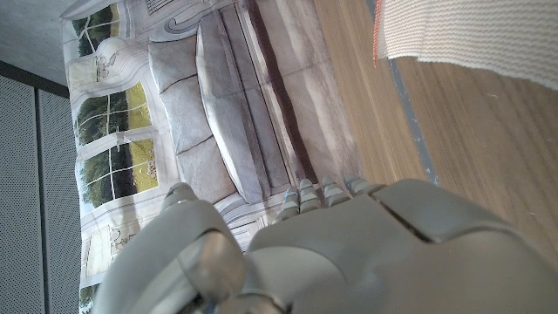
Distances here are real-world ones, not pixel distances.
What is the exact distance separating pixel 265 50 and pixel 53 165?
1400mm

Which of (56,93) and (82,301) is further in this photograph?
(56,93)

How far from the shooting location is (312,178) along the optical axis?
500 millimetres

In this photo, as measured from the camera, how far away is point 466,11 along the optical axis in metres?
0.148

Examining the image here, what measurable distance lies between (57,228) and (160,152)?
1038 mm

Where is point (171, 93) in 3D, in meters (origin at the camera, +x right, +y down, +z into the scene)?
(-0.317, -0.192, 0.595)

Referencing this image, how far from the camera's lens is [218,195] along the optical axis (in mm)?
541

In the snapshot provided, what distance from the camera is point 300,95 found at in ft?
1.809

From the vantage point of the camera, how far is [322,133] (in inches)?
20.81

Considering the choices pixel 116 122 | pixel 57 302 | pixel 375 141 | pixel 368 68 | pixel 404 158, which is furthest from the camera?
pixel 57 302

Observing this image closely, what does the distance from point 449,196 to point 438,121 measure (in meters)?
0.195

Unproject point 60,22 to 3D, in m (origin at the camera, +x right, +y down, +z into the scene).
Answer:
(-0.849, -0.508, 0.771)

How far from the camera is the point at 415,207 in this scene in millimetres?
64

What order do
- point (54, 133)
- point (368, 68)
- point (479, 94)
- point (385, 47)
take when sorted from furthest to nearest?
point (54, 133) > point (368, 68) > point (385, 47) > point (479, 94)

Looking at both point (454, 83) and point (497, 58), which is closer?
point (497, 58)

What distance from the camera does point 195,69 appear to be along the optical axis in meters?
0.595

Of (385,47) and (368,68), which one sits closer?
(385,47)

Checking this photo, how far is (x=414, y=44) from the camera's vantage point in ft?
0.669

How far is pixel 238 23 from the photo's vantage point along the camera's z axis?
0.613 metres

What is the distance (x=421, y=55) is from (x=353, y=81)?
0.768ft

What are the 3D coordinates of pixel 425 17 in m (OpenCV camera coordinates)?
(0.143, -0.126, 0.184)

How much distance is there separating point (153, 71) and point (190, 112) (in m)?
0.191

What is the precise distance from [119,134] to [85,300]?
0.434 meters
